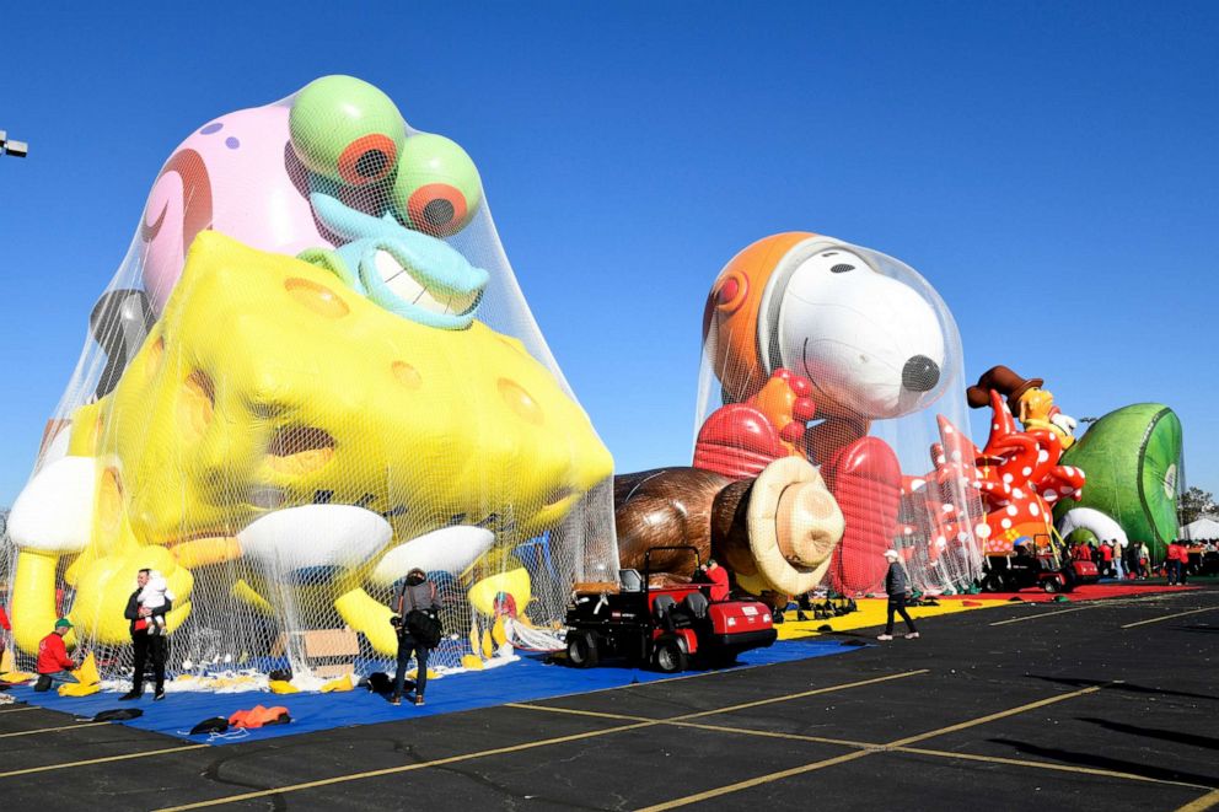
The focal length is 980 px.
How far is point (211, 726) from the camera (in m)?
8.00
